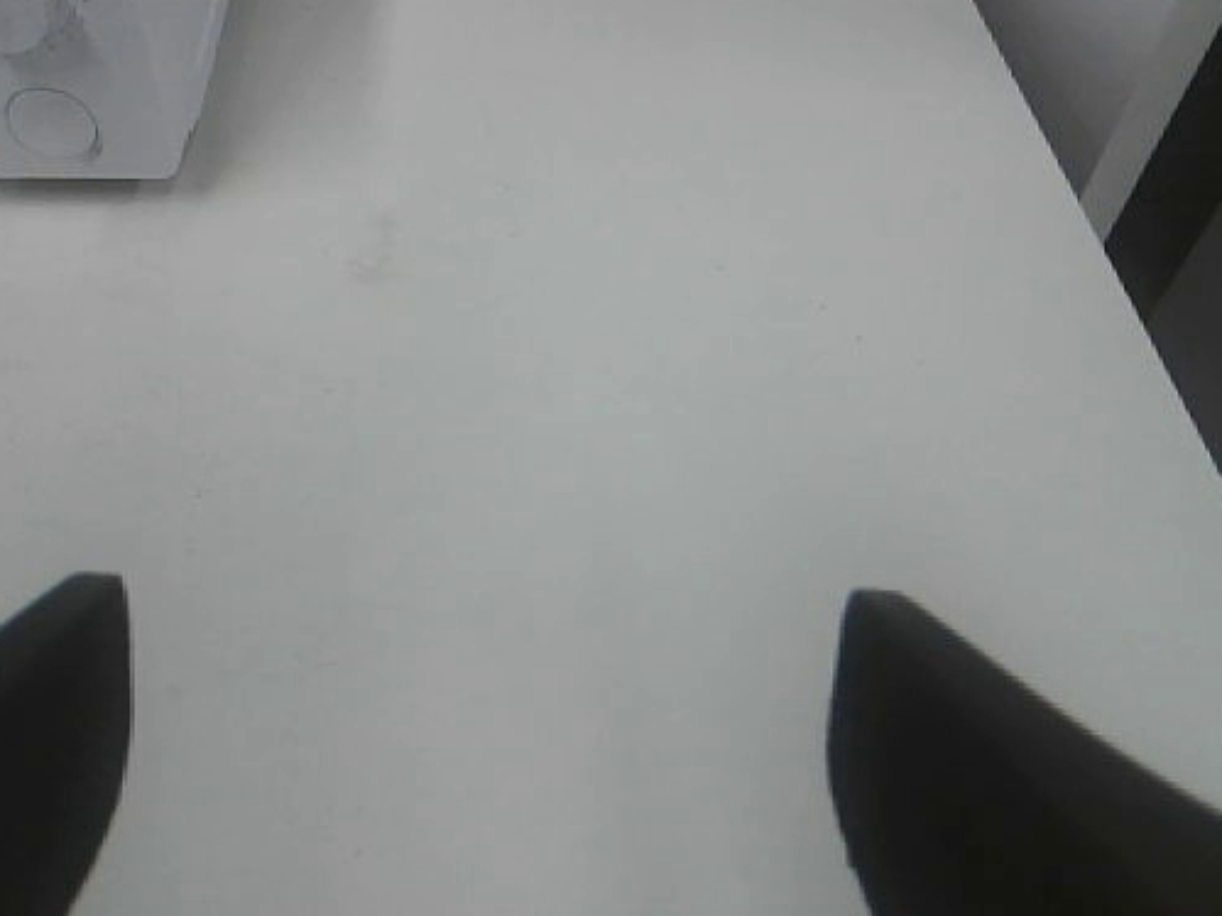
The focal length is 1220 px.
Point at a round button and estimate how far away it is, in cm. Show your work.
Position in the image: (50, 123)
Edges: (8, 123), (96, 123)
Span in the image = 96 - 8 = 88 px
Real span: about 3.5 cm
Distance from the camera = focal length * real span / span in the image = 1220 * 3.5 / 88 = 48.5 cm
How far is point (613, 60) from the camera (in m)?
0.608
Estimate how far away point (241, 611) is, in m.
0.401
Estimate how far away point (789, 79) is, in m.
0.599
